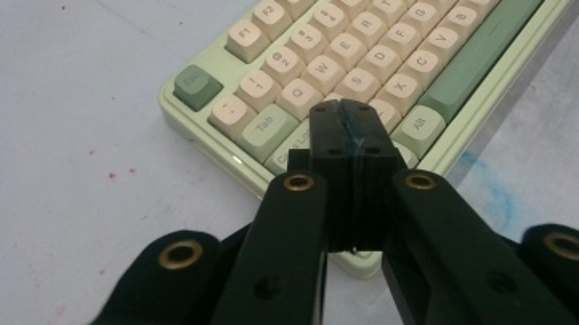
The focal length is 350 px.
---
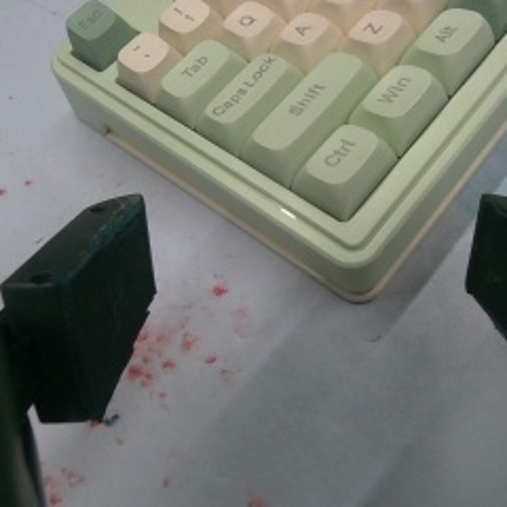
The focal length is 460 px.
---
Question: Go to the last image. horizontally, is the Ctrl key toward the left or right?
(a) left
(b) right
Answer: b

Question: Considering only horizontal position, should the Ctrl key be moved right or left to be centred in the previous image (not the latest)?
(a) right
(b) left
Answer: a

